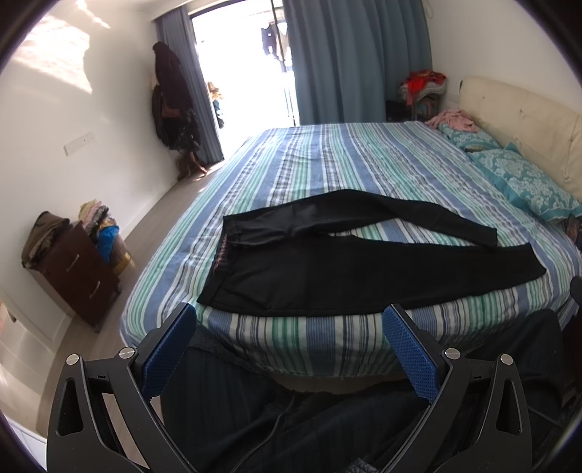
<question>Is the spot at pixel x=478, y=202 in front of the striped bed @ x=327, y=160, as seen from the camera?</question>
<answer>yes</answer>
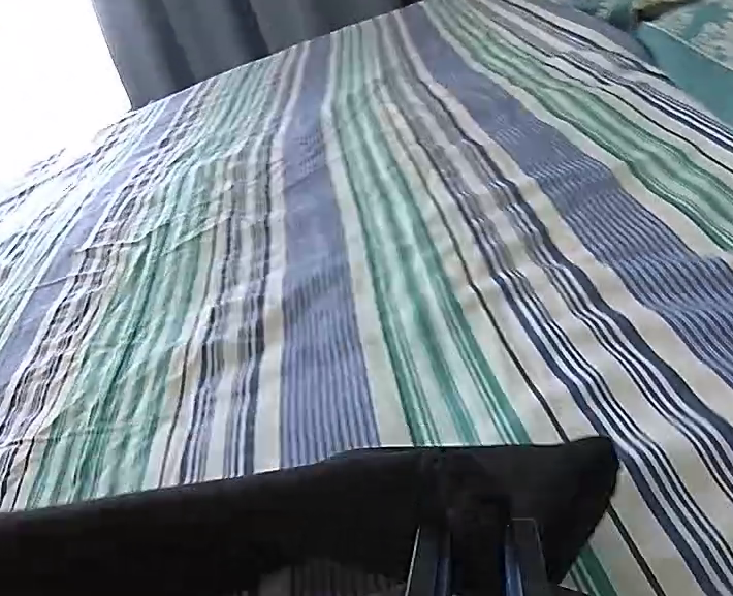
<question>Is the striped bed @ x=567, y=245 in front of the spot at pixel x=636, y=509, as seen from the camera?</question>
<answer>no</answer>
